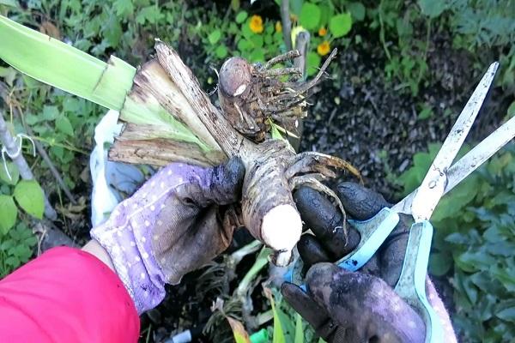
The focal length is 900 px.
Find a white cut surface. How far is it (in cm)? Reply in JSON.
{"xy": [281, 227], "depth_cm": 63.2}
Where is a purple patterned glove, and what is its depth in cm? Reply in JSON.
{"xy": [172, 226], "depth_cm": 74.0}
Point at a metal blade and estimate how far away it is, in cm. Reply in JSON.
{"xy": [449, 151], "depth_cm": 63.7}
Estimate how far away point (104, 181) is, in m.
0.91
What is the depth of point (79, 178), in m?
1.00
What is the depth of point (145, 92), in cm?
71.5
